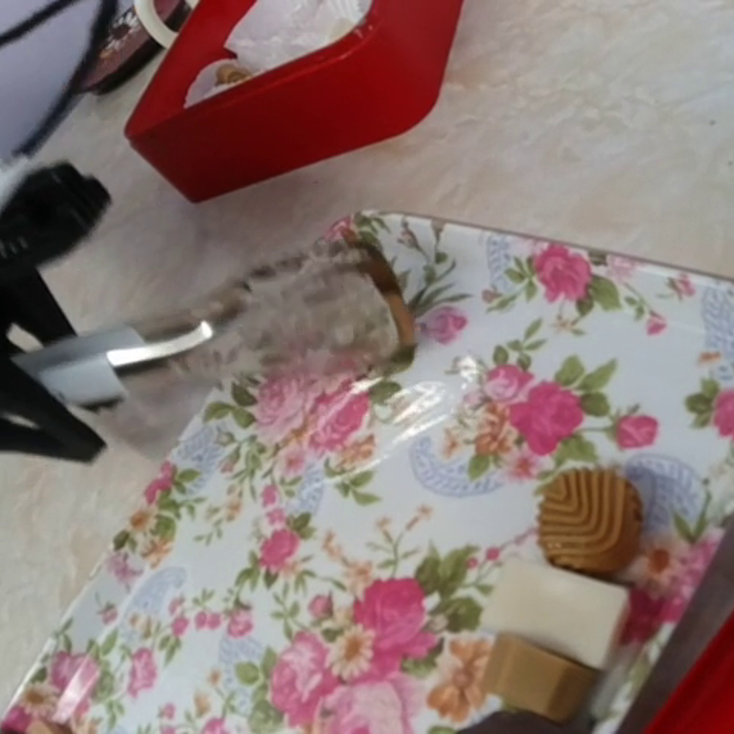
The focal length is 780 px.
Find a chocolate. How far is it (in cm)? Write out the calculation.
Pixel: (592, 505)
Endpoints: (539, 522), (641, 522)
Apparent span = 641 - 539 = 102 px
Physical span ≈ 2.7 cm
Distance = focal length * physical span / apparent span = 780 * 2.7 / 102 = 20.6 cm
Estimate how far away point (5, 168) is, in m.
0.24
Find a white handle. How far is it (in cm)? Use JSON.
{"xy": [153, 23], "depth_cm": 58.1}
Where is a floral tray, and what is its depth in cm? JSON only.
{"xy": [295, 581], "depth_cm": 26.4}
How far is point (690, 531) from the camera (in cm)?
20.0
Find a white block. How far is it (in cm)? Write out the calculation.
Pixel: (568, 612)
Endpoints: (543, 648), (571, 572)
Apparent span = sqrt((571 - 543)^2 + (648 - 572)^2) = 81 px
Physical span ≈ 2.1 cm
Distance = focal length * physical span / apparent span = 780 * 2.1 / 81 = 20.2 cm
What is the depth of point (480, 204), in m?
0.32
